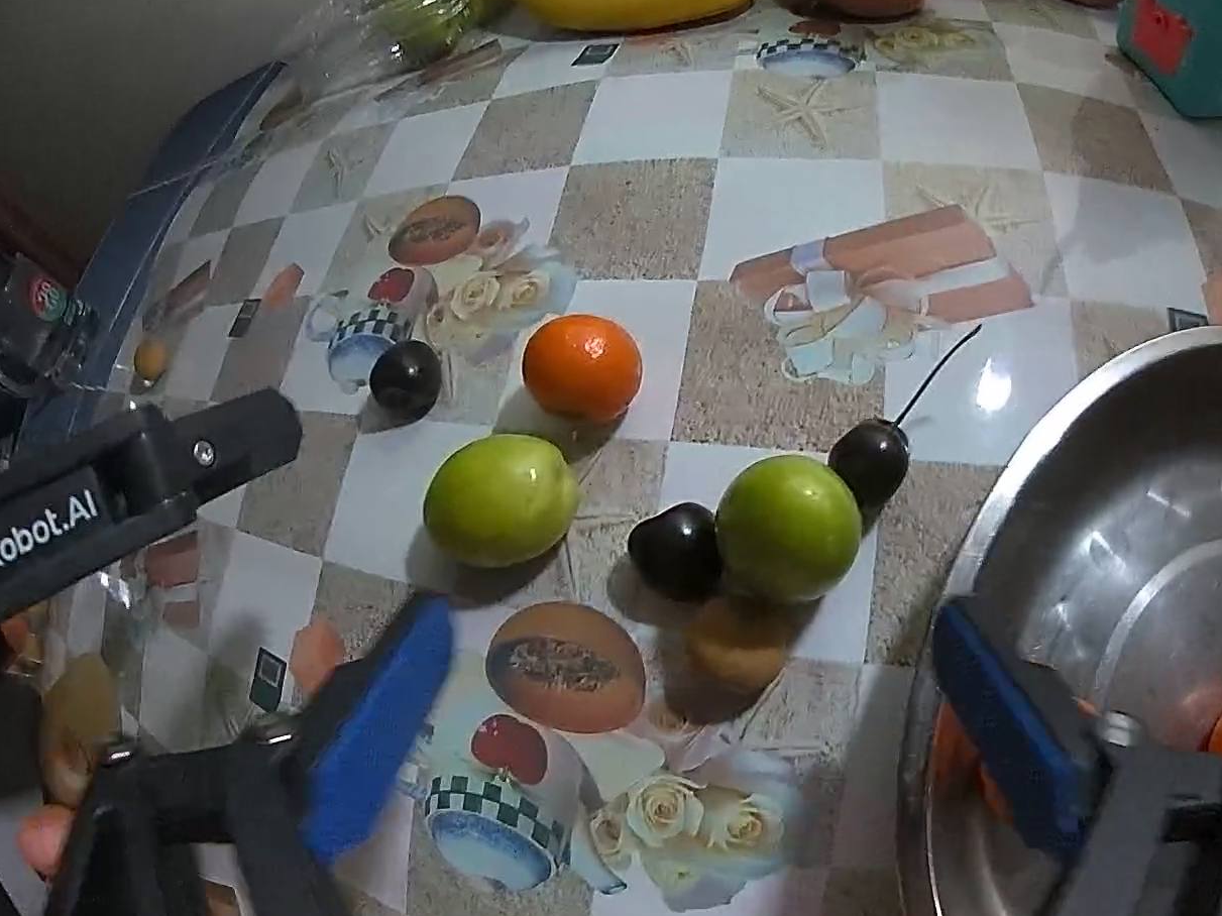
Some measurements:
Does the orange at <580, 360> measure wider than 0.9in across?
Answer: yes
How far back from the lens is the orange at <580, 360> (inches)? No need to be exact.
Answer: About 7in.
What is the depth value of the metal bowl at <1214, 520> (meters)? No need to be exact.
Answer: Close to 0.15m.
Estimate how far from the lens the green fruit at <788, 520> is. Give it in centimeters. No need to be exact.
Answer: The camera is 13cm from the green fruit at <788, 520>.
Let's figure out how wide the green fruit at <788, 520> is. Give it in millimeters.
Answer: It's about 34mm across.
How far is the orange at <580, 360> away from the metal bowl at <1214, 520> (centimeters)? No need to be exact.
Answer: Estimated: 21cm.
